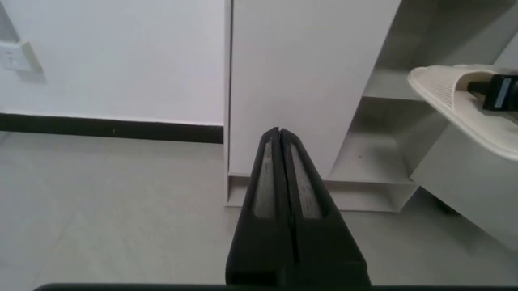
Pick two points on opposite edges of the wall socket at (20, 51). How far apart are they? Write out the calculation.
Real size: about 8.5 cm
Endpoints: (20, 40), (20, 70)
Apparent size = 70 - 40 = 30 px
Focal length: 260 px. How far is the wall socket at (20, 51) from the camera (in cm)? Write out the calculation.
Depth = focal length * real size / apparent size = 260 * 8.5 / 30 = 73.7 cm
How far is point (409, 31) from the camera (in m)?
0.717
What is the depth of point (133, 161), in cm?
87.8
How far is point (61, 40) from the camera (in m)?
0.735
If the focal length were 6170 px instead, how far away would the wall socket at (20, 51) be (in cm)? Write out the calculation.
Depth = focal length * real size / apparent size = 6170 * 8.5 / 30 = 1748.2 cm
